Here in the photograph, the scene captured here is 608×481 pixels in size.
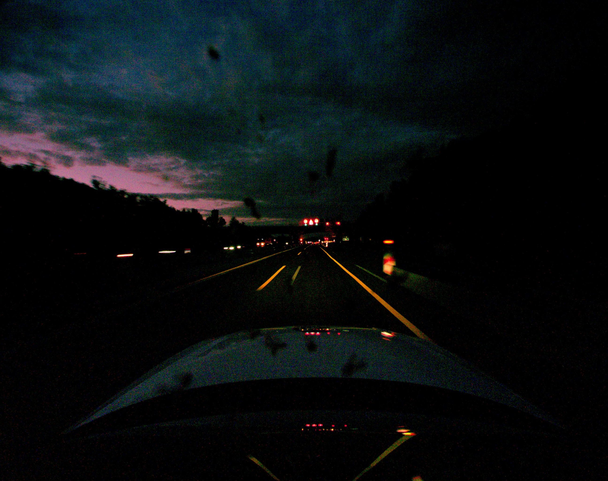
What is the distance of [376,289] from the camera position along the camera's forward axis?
22.8ft

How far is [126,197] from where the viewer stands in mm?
52149

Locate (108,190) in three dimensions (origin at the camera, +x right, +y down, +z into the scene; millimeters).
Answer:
(-41604, -10062, 47487)

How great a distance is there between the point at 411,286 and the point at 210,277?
7.91 m

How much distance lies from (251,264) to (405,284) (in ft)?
35.8

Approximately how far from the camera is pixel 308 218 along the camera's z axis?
249 feet

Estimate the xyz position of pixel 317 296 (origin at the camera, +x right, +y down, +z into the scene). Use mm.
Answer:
(253, 1564, 6338)

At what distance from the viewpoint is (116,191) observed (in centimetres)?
4796

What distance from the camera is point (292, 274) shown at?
1053 centimetres

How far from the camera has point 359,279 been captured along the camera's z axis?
8744mm

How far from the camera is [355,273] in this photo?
34.7 ft

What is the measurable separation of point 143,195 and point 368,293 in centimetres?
5823

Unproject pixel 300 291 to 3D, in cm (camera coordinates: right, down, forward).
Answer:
(-25, 156, 692)

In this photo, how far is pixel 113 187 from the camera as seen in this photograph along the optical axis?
4832 cm

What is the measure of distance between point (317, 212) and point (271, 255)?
5237 cm

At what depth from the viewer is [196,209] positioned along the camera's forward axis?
7876 centimetres

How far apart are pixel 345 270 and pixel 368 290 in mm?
4403

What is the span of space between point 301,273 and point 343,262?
5.55m
